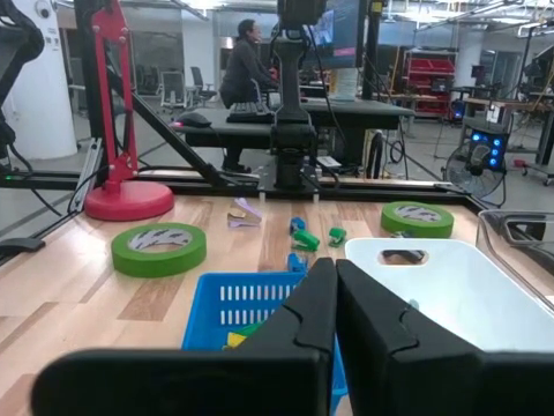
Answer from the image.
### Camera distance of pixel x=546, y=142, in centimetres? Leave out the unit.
399

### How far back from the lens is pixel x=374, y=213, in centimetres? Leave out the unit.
69

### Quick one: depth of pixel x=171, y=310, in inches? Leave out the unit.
16

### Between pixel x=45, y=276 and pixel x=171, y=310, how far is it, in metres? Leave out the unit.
0.18

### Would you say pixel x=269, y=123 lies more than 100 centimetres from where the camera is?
Yes.

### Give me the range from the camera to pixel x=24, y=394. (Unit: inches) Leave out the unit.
12

